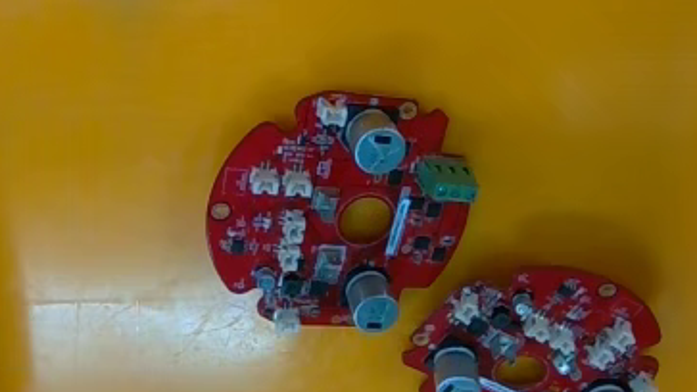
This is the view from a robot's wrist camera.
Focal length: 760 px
Query: How much jaw opening does the green connector block near 440,179 require? A rough figure will do.
Result: 2 cm
Query: I'd like the distance from the camera to the silver cylinder near 373,141. A rough figure will do.
Result: 23 cm
Query: dist the silver cylinder near 373,141 to the circuit board near 277,212? A rough figure will do.
Result: 5 cm
Query: How far into the scene is the circuit board near 277,212, counting from the camera? A rough figure will do.
Result: 25 cm
